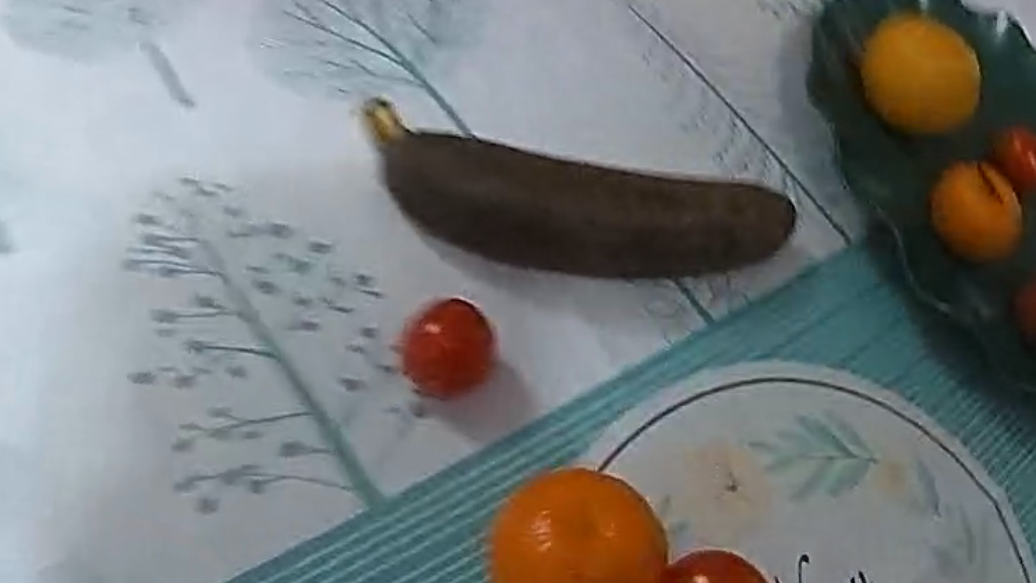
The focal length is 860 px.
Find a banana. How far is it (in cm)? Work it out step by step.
Pixel: (582, 209)
Edges: (555, 273), (579, 161)
Size in the image = √((579 − 555)² + (273 − 161)²) = 115 px
True size ≈ 3.5 cm
Distance = focal length × true size ÷ size in the image = 860 × 3.5 ÷ 115 = 26.2 cm
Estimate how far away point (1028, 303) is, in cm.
26.6
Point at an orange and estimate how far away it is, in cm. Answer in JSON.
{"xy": [573, 555], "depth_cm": 19.7}
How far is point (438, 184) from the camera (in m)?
0.252
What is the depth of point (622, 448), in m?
0.246
